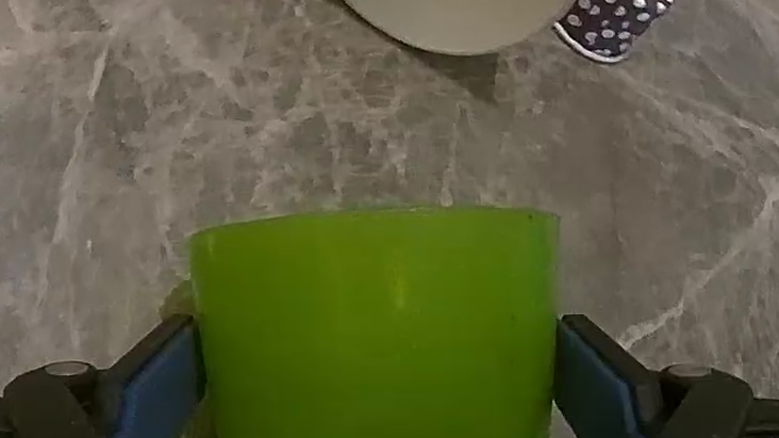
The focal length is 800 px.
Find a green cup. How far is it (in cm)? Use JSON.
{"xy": [377, 375], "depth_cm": 11.8}
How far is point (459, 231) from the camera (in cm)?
11.9
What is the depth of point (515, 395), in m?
0.12
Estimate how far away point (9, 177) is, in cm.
16.2
